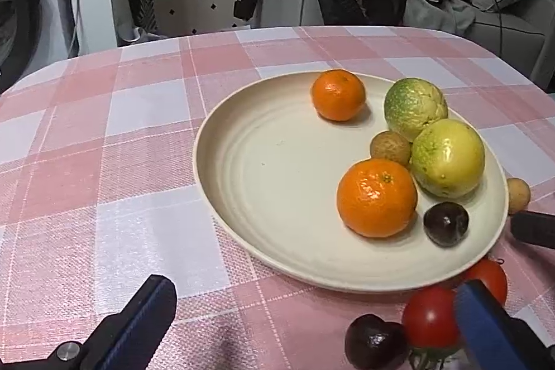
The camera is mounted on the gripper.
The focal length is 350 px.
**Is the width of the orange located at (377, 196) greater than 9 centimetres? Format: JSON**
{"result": false}

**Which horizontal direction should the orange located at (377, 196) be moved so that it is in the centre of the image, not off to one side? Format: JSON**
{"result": "left"}

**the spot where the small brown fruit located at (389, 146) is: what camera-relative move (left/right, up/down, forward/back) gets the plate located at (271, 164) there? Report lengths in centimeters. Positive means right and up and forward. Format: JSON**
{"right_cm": 7.4, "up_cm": 1.1, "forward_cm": -1.3}

